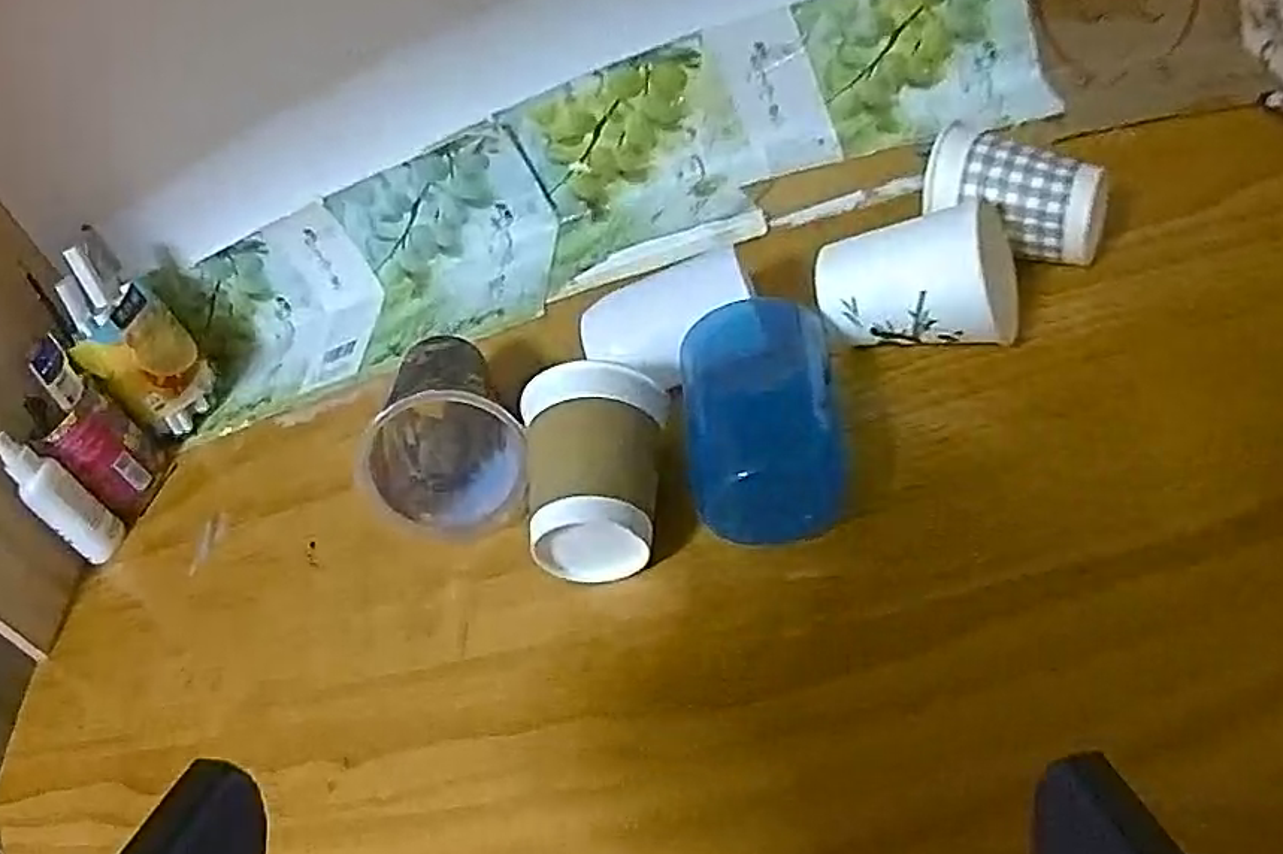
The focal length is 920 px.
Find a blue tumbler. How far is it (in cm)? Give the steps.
Position in the image: (766, 444)
Opposite edges: (684, 429), (836, 414)
Apparent size = √((836 − 684)² + (429 − 414)²) = 153 px
Actual size ≈ 6.4 cm
Distance = focal length × actual size / apparent size = 920 × 6.4 / 153 = 38.5 cm
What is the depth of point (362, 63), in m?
0.550
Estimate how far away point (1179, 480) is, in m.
0.333
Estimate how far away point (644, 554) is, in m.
0.400
